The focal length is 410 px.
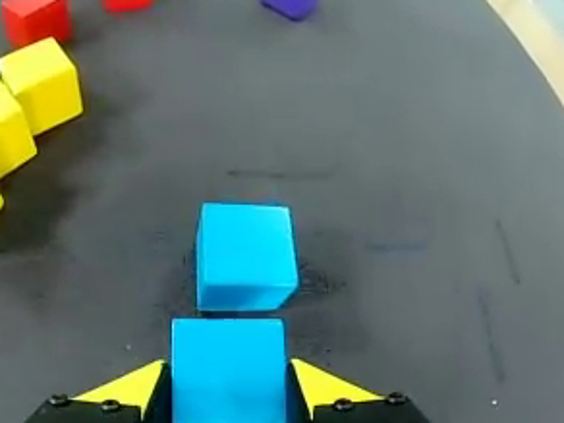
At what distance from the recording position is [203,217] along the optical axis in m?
0.133

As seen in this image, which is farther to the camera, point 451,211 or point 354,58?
point 354,58

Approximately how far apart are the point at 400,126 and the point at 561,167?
158mm

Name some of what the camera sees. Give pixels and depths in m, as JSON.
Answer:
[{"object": "light blue cube", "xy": [228, 373], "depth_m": 0.095}]

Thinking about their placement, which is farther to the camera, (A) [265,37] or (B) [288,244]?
(A) [265,37]

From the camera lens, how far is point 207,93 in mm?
204

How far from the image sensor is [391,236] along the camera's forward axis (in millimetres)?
186

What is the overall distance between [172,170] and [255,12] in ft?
0.485

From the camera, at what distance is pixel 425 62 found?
0.280 m

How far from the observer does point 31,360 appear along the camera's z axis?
11.8cm

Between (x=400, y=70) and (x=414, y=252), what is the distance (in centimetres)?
14.1

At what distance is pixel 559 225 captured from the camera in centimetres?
23.0

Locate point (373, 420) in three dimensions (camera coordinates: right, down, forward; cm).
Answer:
(1.9, 4.1, 7.2)

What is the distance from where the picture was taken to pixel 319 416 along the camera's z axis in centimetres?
7.5

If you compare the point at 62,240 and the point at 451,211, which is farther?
the point at 451,211

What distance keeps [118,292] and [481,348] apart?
0.161 metres

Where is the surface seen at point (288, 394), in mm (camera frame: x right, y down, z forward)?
(2, 45, 94)

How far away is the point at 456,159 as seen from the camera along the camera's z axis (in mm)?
229
